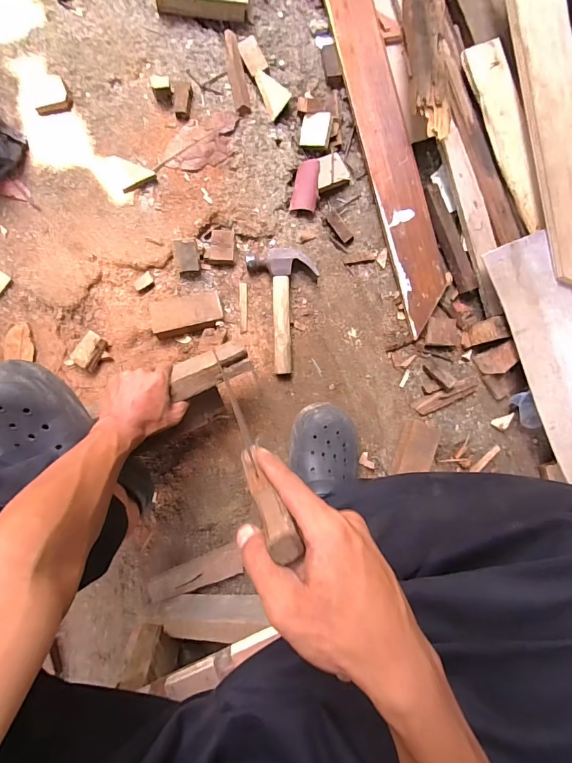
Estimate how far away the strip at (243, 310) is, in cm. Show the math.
Endpoints: (243, 281), (243, 333)
Actual span ≈ 9.1 cm
Apparent span = 333 - 281 = 52 px
Focal length ≈ 410 px
Distance = focal length × actual span / apparent span = 410 × 9.1 / 52 = 71.8 cm
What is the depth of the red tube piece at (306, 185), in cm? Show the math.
Endpoints: (313, 158), (301, 211)
Actual span ≈ 9.7 cm
Apparent span = √((313 - 301)² + (211 - 158)²) = 54 px
Distance = focal length × actual span / apparent span = 410 × 9.7 / 54 = 73.6 cm
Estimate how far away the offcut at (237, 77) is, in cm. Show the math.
Endpoints: (227, 29), (244, 115)
Actual span ≈ 15.4 cm
Apparent span = √((244 - 227)² + (115 - 29)²) = 88 px
Distance = focal length × actual span / apparent span = 410 × 15.4 / 88 = 71.8 cm
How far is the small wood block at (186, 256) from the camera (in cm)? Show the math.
Endpoints: (186, 239), (186, 273)
Actual span ≈ 5.9 cm
Apparent span = 273 - 239 = 34 px
Distance = focal length × actual span / apparent span = 410 × 5.9 / 34 = 71.1 cm
